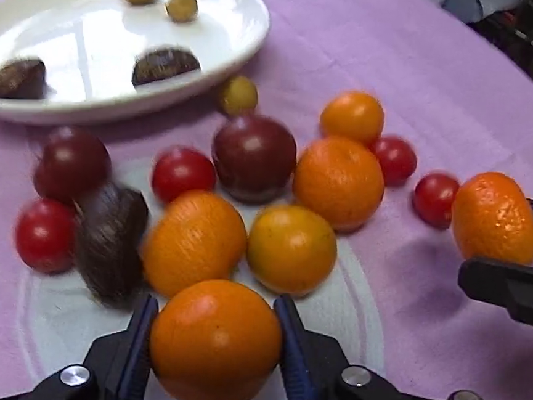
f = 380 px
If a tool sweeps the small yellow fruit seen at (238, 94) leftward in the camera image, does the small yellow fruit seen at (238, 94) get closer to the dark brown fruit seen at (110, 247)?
Yes.
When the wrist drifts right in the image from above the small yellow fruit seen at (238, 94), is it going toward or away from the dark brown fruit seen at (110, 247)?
Away from.
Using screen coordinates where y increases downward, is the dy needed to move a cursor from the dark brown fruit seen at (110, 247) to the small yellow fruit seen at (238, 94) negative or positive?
Negative.
